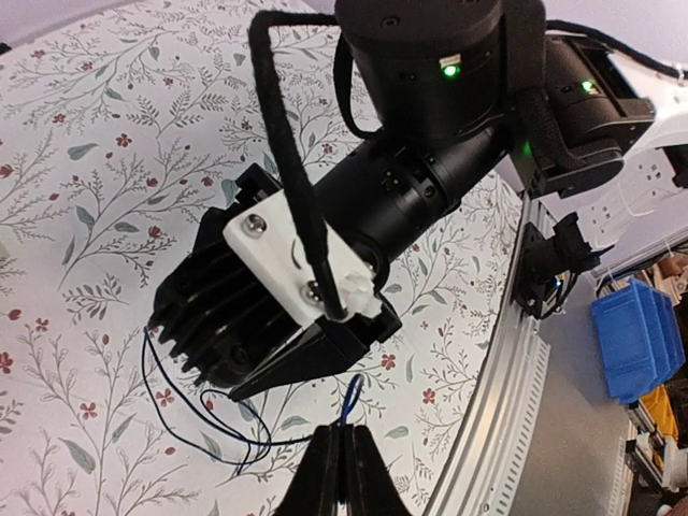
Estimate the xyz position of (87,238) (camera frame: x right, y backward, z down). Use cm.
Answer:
(-21.5, -26.1, -1.3)

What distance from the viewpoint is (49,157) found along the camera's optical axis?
265 millimetres

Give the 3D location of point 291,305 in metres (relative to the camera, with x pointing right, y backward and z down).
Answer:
(-0.015, -0.109, 0.016)

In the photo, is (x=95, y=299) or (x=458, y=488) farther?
(x=458, y=488)

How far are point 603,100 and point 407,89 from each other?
0.112m

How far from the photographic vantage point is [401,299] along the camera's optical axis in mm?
402

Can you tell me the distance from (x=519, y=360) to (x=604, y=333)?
0.317 m

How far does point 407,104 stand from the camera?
12.3 centimetres

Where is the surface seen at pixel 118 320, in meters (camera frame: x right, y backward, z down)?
(-0.175, -0.251, 0.053)

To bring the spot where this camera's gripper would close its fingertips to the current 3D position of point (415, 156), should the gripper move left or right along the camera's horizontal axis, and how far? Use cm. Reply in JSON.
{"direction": "right", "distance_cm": 3.3}

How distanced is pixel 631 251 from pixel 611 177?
2.272 feet

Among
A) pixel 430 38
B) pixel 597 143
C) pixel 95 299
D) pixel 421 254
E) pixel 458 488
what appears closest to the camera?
pixel 430 38

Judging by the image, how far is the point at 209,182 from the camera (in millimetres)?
344

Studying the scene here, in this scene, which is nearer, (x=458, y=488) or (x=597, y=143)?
(x=597, y=143)

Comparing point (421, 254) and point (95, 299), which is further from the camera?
point (421, 254)

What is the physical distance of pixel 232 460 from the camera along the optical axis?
9.78 inches

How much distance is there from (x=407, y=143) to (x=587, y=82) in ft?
0.344

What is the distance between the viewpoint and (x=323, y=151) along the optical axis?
44.2 centimetres

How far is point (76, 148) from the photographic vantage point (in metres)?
0.284

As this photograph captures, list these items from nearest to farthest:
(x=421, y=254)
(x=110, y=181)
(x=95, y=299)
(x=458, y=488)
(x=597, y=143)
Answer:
(x=597, y=143), (x=95, y=299), (x=110, y=181), (x=458, y=488), (x=421, y=254)

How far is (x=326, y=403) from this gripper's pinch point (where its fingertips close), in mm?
230

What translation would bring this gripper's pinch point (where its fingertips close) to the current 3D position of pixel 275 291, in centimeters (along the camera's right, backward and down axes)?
(-2.0, -1.5, -4.0)

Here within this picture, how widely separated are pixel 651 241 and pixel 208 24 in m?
0.929

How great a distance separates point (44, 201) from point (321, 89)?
15.43 inches

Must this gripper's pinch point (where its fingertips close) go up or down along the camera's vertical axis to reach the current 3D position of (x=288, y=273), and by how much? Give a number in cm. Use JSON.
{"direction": "up", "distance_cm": 4.6}

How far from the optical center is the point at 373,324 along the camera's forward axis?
164 millimetres

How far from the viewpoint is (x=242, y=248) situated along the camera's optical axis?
107 millimetres
